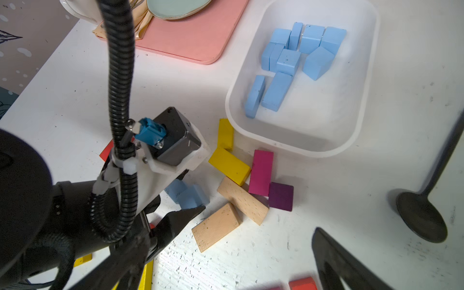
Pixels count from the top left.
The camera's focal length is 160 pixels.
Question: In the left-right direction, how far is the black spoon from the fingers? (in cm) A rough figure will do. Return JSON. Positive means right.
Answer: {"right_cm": 21}

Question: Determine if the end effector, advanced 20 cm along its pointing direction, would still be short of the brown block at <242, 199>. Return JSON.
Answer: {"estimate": false}

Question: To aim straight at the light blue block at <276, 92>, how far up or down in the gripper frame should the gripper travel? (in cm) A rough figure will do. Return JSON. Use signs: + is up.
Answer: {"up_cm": 4}

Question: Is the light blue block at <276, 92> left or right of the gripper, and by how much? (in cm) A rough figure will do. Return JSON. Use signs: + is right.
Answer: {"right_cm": 7}

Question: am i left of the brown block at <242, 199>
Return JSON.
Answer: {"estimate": true}

